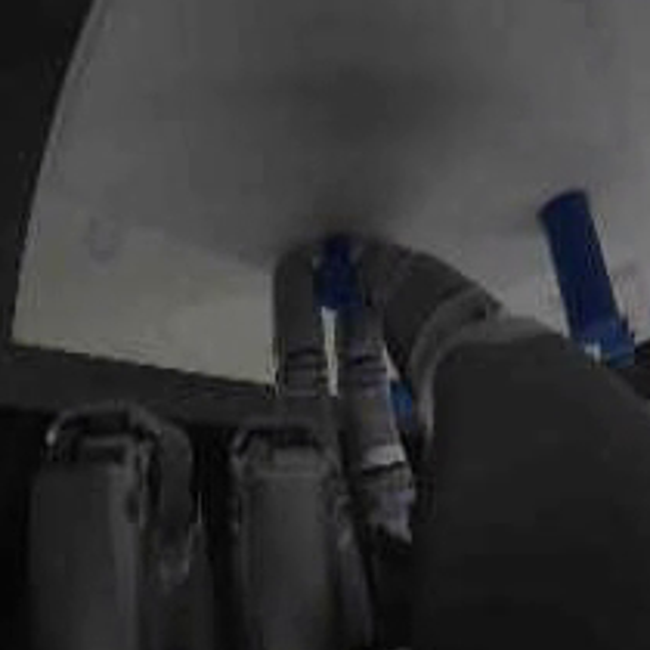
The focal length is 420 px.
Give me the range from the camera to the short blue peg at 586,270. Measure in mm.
103 millimeters
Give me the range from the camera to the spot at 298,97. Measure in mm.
81 millimeters
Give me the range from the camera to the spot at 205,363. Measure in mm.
191 millimeters
